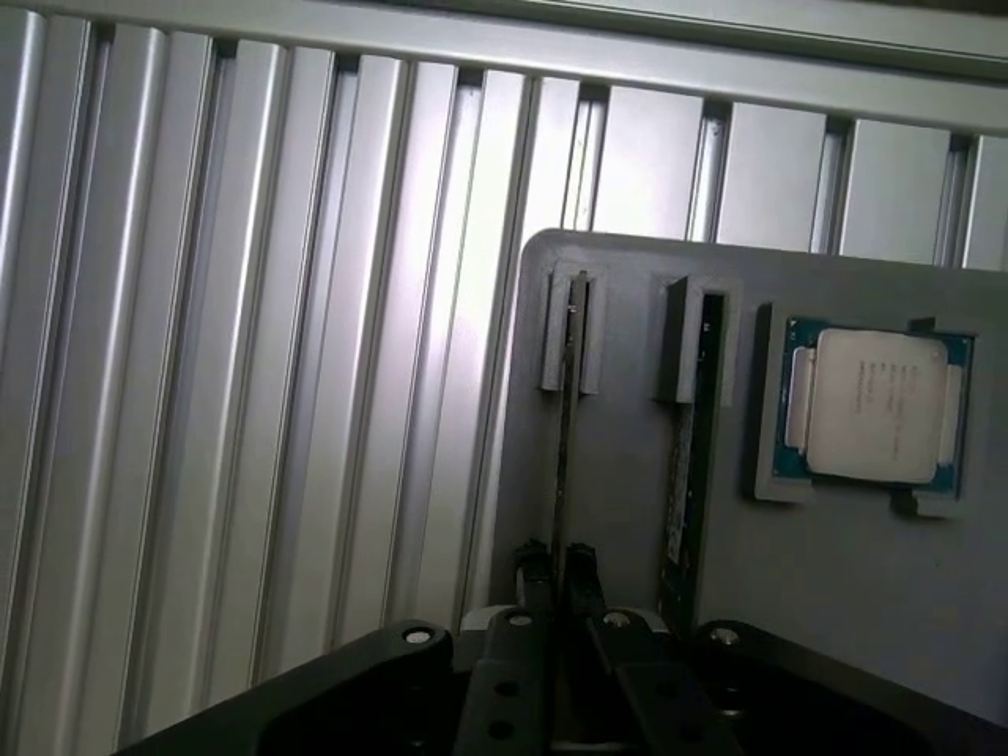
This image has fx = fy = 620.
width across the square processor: 51 millimeters
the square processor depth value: 173 millimeters
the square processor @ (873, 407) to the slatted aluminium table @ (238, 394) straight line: 191 millimeters
